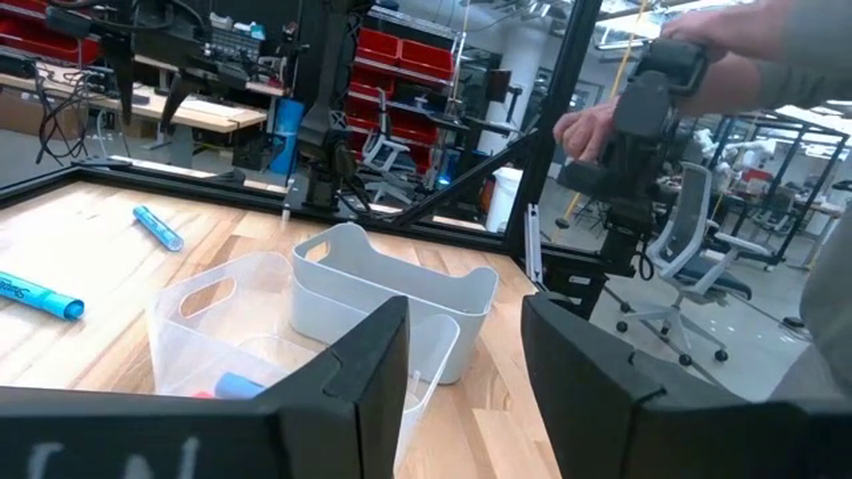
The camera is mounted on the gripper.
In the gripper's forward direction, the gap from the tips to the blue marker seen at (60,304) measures 8.7 inches.
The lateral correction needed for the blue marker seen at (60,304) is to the left.
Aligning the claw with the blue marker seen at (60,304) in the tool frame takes 12.6 inches left and 4.5 inches down.
